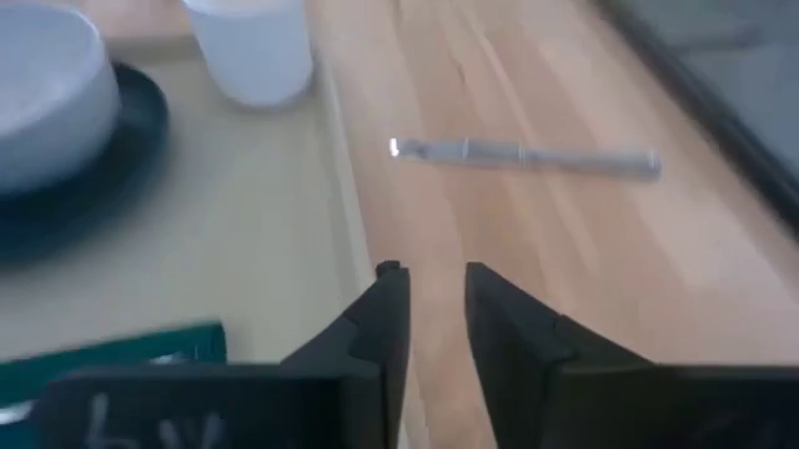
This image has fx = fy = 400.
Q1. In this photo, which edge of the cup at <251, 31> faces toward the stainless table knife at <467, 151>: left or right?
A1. right

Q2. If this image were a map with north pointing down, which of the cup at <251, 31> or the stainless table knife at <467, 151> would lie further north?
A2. the stainless table knife

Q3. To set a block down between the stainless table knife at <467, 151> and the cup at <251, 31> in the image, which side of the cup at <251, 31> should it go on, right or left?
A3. right

